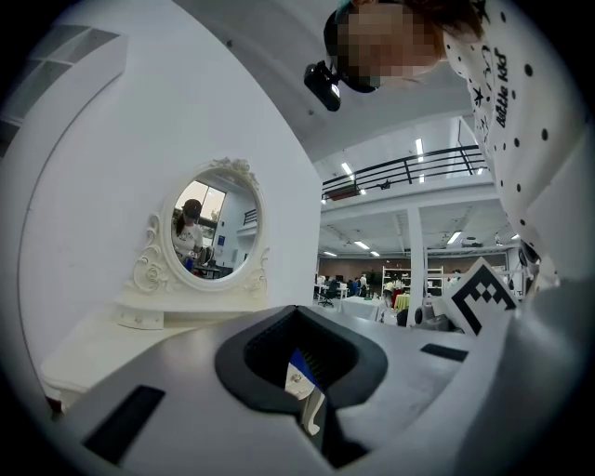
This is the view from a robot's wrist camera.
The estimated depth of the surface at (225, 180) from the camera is 28 inches.
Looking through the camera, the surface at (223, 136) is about 26 inches away.
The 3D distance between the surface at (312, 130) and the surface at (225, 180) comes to 174 inches.
